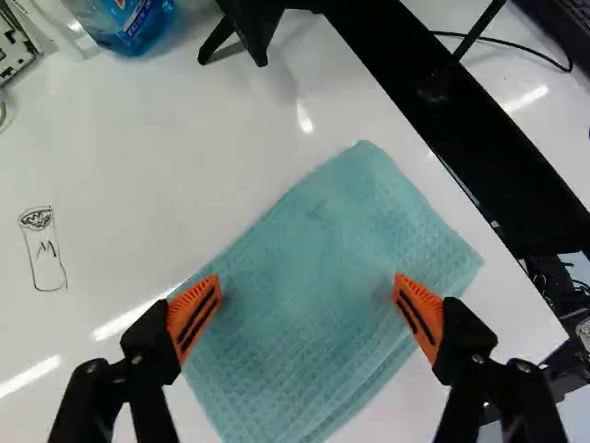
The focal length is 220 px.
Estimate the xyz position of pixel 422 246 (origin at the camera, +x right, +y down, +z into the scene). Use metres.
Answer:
(0.104, 0.015, 0.190)

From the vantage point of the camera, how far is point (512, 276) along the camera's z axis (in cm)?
19.8

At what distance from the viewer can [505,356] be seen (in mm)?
184

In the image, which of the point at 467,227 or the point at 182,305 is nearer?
the point at 182,305

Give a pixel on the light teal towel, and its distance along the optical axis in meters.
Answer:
(310, 249), 0.193 meters

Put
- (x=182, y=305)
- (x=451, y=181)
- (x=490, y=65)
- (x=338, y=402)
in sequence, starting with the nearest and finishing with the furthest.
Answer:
(x=182, y=305)
(x=338, y=402)
(x=451, y=181)
(x=490, y=65)

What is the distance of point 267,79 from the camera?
239 mm

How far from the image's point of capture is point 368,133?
226 mm

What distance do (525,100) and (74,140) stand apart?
48.5 centimetres

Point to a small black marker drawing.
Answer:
(43, 251)

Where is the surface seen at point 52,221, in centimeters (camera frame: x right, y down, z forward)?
(-24.8, -0.9, 21.0)

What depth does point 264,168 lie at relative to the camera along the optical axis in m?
0.219

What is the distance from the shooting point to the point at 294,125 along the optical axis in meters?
0.228

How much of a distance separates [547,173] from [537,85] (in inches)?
4.06

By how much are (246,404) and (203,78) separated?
0.318 metres

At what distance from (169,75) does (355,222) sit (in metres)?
0.261

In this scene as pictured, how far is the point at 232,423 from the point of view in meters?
0.167

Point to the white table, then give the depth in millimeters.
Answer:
(139, 156), 223 millimeters

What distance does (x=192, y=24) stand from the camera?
256mm

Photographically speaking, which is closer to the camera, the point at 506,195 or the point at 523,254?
the point at 523,254
